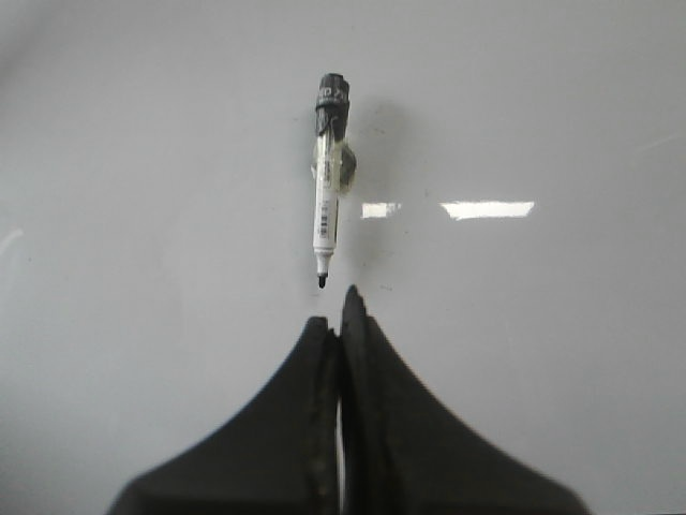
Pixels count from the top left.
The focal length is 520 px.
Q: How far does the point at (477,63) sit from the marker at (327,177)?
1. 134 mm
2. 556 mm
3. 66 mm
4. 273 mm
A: 1
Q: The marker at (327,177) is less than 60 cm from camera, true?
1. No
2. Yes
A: 2
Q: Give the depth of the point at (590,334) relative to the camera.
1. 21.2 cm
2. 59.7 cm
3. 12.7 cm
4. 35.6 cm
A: 4
